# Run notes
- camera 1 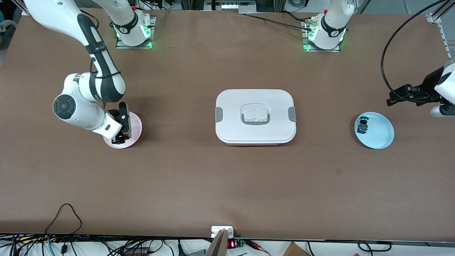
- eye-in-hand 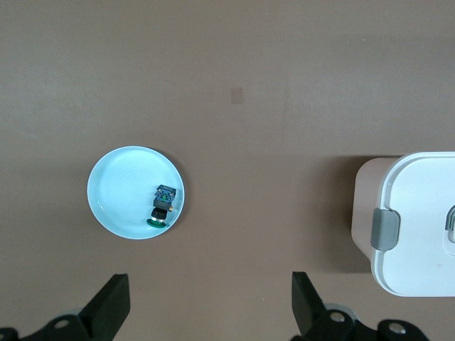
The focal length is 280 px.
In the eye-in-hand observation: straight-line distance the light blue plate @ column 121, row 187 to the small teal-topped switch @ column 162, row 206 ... 9.4cm
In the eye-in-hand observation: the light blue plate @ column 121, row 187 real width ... 18.7cm
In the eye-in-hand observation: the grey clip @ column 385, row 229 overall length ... 6.5cm
